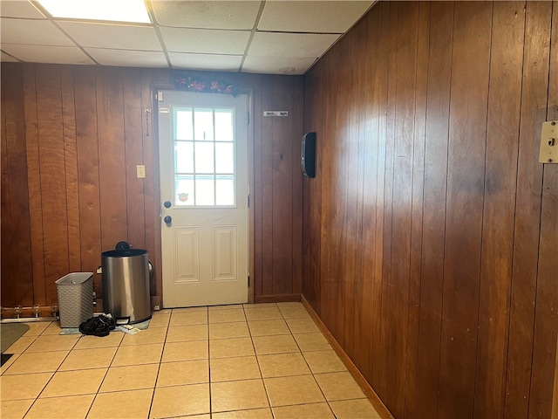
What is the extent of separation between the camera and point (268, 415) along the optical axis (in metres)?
2.09

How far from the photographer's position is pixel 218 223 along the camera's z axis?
3766 millimetres

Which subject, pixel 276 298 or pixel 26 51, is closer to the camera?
pixel 26 51

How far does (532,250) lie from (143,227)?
3251 mm

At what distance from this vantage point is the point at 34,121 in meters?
3.36

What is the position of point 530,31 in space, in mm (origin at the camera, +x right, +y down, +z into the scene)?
(740, -522, 1097)

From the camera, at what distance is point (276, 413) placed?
2.12m

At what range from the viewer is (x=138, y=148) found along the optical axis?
11.6 ft

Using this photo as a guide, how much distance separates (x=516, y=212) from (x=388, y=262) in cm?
92

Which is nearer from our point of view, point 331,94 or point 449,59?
point 449,59

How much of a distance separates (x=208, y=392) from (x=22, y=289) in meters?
2.29

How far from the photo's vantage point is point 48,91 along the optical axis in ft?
11.0

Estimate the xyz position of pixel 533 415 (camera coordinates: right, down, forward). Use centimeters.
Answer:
(75, 61, 110)

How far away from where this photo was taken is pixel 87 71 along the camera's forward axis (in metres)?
3.40

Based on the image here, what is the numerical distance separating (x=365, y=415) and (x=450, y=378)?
81 centimetres

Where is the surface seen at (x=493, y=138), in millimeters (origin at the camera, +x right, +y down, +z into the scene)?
(714, -237, 1243)

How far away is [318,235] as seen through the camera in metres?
3.30

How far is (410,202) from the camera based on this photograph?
70.4 inches

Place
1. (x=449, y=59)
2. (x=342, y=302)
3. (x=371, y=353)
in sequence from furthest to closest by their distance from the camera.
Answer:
(x=342, y=302)
(x=371, y=353)
(x=449, y=59)

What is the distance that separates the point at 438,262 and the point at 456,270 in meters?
0.13

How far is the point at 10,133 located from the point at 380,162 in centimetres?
325

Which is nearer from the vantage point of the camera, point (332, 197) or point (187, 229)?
point (332, 197)

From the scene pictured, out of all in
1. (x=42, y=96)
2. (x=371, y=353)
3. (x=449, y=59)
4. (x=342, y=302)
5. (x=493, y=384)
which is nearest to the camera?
(x=493, y=384)
